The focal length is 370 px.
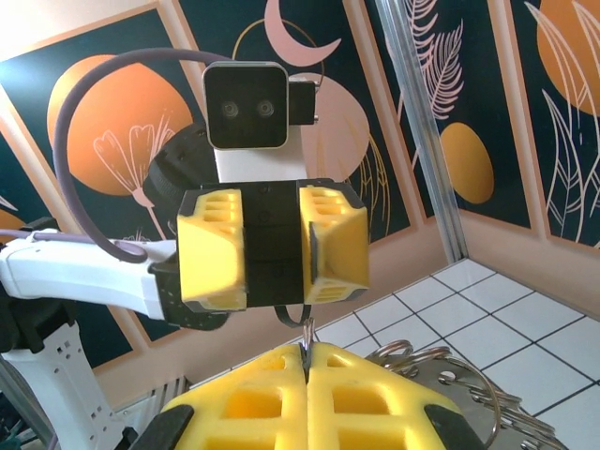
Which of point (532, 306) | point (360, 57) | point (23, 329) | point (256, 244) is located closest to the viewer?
point (256, 244)

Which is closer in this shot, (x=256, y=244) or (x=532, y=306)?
(x=256, y=244)

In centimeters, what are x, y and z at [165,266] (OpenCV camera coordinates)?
(-11.3, 3.2, 31.0)

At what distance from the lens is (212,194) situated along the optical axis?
17.6 centimetres

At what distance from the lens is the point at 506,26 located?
21.22 inches

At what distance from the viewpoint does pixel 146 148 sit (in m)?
0.73

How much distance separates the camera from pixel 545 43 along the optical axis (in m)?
0.49

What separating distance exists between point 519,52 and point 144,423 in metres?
0.93

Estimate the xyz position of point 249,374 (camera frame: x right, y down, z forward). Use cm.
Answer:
(-1.0, 2.9, 7.4)

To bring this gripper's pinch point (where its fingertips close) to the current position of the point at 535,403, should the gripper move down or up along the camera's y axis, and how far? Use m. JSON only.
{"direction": "down", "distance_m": 0.196}

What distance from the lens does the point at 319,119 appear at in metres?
0.80

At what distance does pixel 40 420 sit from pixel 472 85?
1036 mm

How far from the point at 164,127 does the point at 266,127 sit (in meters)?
0.61

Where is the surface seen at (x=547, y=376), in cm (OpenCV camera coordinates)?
(34.8, 20.7, 51.4)

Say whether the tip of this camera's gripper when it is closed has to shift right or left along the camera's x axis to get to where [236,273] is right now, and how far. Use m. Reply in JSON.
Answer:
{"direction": "left", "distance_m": 0.023}

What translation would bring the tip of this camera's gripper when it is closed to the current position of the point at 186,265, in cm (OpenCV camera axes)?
(-4.5, -2.0, 4.8)

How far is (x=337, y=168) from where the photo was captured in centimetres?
82.8

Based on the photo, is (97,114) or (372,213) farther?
(372,213)

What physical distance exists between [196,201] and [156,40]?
66.6 cm

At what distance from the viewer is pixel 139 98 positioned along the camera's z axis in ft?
2.32

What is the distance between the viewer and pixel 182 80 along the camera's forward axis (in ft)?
2.35

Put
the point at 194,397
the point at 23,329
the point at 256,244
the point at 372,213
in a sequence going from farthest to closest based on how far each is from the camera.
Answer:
the point at 372,213 → the point at 23,329 → the point at 256,244 → the point at 194,397

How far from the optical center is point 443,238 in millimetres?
914

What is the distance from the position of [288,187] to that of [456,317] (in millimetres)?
609

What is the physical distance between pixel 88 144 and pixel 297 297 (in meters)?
0.68

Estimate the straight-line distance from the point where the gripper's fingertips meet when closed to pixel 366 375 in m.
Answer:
0.02

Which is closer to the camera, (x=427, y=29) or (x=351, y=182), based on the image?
(x=427, y=29)
